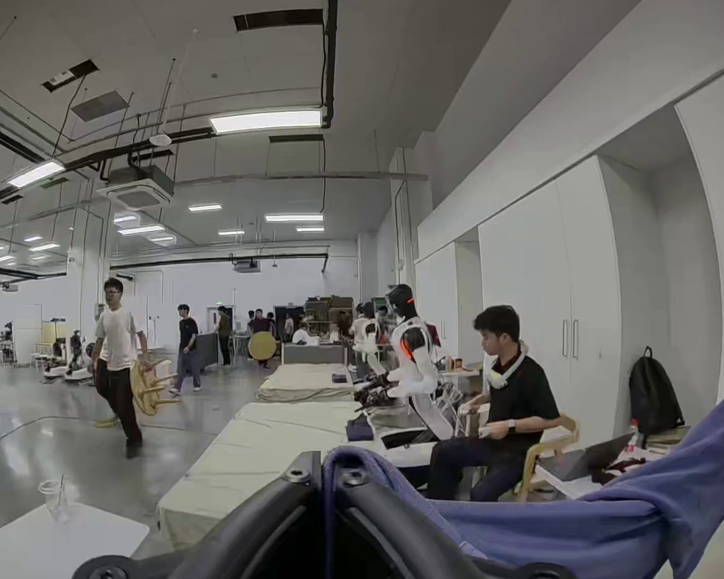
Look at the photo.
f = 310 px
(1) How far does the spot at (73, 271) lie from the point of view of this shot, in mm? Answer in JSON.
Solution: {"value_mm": 5147}
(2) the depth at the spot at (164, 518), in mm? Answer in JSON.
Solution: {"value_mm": 892}
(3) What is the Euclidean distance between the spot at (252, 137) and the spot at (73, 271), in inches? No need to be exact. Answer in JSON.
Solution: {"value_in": 205}
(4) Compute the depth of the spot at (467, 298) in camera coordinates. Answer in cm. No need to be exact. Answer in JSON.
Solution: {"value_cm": 385}
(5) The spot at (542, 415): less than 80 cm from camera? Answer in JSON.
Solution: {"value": false}
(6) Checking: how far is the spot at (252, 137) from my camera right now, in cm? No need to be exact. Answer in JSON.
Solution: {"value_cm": 571}
